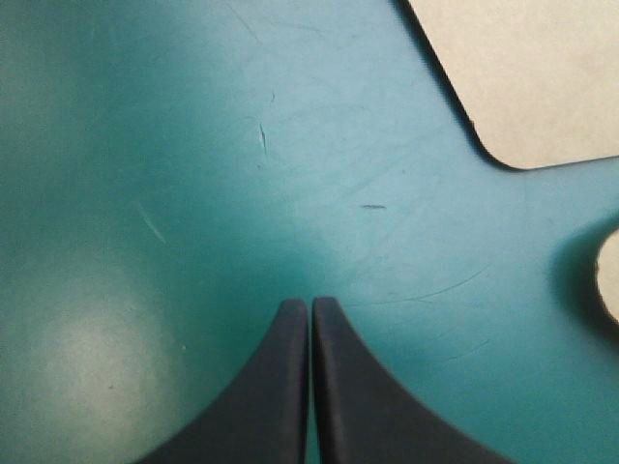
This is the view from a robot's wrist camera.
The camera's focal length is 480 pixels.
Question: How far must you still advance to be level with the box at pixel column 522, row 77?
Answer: Approx. 94 millimetres.

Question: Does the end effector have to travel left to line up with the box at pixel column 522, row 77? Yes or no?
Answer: No.

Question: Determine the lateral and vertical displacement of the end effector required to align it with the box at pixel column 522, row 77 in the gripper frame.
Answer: 85 millimetres right, 53 millimetres up.

